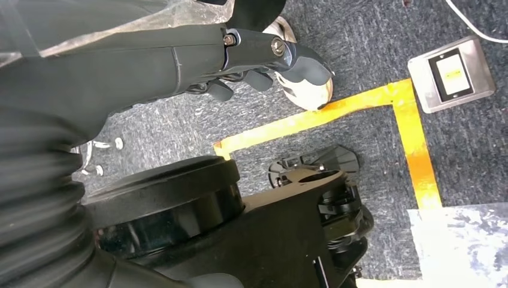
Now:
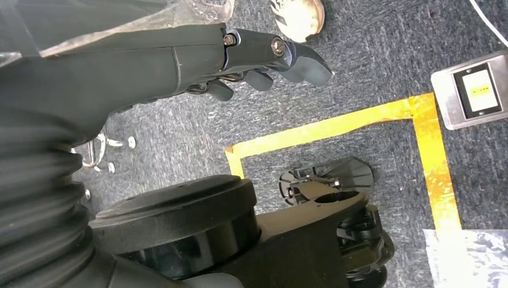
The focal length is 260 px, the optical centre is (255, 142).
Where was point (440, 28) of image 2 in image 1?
[414, 16]
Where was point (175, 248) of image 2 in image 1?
[163, 218]
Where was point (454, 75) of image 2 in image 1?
[429, 60]
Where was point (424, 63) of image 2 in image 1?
[401, 51]
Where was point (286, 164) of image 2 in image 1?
[274, 155]
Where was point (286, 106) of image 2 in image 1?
[271, 99]
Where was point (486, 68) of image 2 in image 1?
[457, 52]
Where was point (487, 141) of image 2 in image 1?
[462, 122]
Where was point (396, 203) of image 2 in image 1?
[381, 187]
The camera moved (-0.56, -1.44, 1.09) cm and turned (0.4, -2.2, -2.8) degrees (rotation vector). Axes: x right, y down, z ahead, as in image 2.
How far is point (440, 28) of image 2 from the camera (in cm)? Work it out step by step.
Same point in image 1: (414, 16)
Lens distortion: small
With the camera's turn undone = (414, 16) rotated by (-0.4, 2.2, 2.8) degrees = (434, 23)
Disparity in x = 434 - 440 = -6 px, too small to triangulate
Depth ≈ 51.1 cm
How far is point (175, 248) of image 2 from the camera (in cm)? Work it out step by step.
Same point in image 1: (163, 218)
Lens distortion: small
With the camera's turn undone = (163, 218) rotated by (-0.4, 2.2, 2.8) degrees = (170, 215)
Disparity in y = 215 - 248 = -33 px
Pixels from centre = 215 - 142 = 73 px
Depth = (focal length · move down - pixels from centre · move ahead) / disparity = (260 · (-1.44) - 73 · 1.09) / (-33) = (-374.4 - 79.57) / (-33) = -453.97 / (-33) = 13.8 cm
